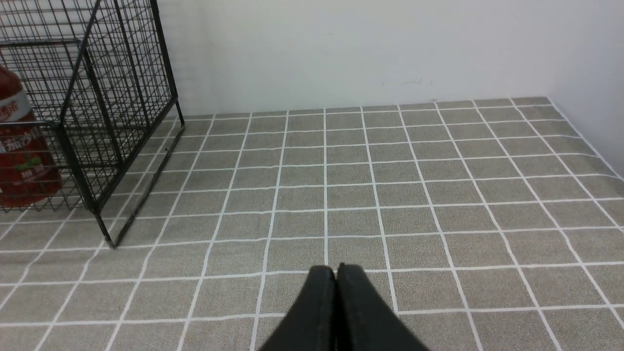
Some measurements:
<question>Depth to the side wall at pixel <599, 73>, please. Use meters. Reply in plain English.</question>
<answer>It's roughly 0.557 metres from the lens.</answer>
<question>Estimate how far from the lens the red bottle at pixel <19, 146> is. Use meters. Reply in plain English.</question>
<answer>0.365 metres, roughly.</answer>
<question>Tell me the distance from the viewpoint to pixel <170, 88>. Use meters. Reply in plain English.</question>
<answer>0.541 metres, roughly.</answer>
<question>Guess how far pixel <282, 112> is from the lens. Use meters. Reply in plain English.</question>
<answer>It's 0.591 metres away.</answer>
<question>how far is the side wall at pixel <599, 73> from the red bottle at pixel <19, 146> in real life
Use meters. Reply in plain English.</question>
<answer>0.636 metres</answer>
<question>camera to pixel <270, 233> distance pls
Use meters. Reply in plain English.</question>
<answer>I'd estimate 0.389 metres.</answer>
